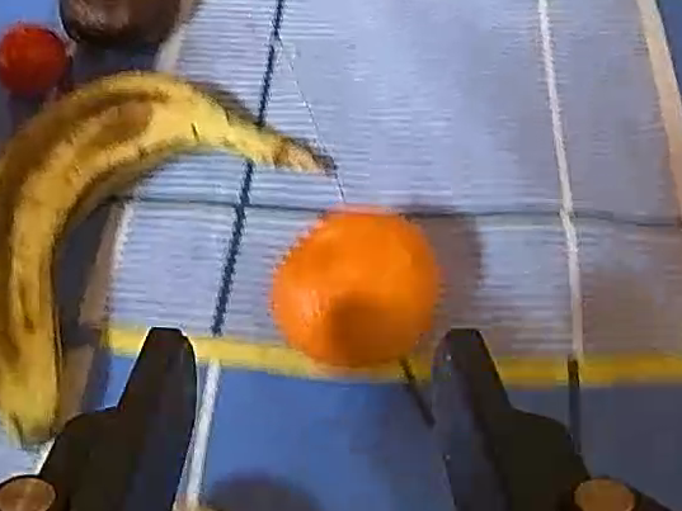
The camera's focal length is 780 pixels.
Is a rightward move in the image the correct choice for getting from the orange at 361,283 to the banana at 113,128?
No
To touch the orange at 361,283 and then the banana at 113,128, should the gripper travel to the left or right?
Left
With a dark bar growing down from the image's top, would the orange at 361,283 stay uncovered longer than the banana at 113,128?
Yes
